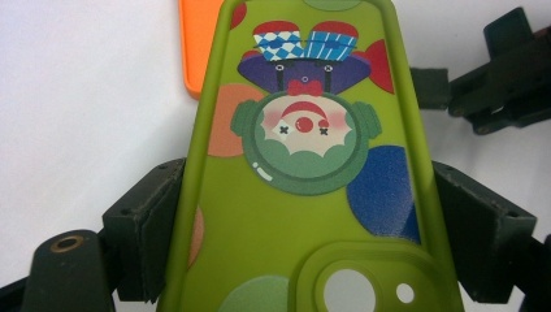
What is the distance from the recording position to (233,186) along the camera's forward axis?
7.6 cm

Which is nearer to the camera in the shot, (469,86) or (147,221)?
(147,221)

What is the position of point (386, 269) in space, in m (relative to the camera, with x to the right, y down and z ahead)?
(0.026, 0.026, 0.065)

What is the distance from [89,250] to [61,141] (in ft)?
0.56

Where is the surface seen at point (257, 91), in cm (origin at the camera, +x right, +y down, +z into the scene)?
(-0.6, -2.0, 8.9)

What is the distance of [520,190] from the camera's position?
186 millimetres

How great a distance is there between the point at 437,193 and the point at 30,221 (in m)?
0.21

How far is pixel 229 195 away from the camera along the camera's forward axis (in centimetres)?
7.4

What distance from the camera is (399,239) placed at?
69mm

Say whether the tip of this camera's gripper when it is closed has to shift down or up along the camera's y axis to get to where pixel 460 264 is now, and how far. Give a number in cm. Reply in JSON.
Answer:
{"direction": "down", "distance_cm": 1.9}

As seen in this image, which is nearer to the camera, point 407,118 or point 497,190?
point 407,118

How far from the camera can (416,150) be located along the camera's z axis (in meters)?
0.08

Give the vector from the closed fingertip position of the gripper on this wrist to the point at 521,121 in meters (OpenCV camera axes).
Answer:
(0.109, -0.024, 0.021)

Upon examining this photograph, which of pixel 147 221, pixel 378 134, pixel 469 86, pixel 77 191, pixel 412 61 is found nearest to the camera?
pixel 147 221

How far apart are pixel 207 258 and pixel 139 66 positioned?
0.635 ft

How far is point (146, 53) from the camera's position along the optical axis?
219 mm

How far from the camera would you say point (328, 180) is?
2.98 inches

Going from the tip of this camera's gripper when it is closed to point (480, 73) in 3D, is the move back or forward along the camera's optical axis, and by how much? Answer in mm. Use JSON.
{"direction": "forward", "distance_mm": 22}

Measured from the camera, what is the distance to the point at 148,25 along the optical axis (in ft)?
0.76

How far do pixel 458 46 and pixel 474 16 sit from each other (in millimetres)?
42

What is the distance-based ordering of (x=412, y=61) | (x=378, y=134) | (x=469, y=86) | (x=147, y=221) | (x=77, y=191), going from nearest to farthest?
(x=147, y=221) < (x=378, y=134) < (x=469, y=86) < (x=77, y=191) < (x=412, y=61)

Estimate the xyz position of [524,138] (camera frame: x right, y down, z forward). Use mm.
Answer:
(179, -13, 201)

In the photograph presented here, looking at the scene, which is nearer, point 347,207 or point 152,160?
point 347,207

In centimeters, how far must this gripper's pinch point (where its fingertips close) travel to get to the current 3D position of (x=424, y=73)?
9.8

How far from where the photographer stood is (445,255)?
0.222 ft

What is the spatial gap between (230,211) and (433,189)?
0.05 m
